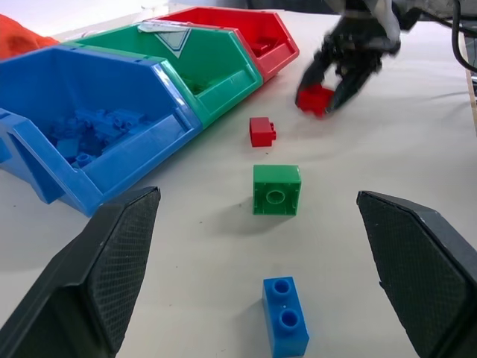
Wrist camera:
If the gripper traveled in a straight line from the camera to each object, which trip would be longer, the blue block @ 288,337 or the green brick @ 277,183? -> the green brick
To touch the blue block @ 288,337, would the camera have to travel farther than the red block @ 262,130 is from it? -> no
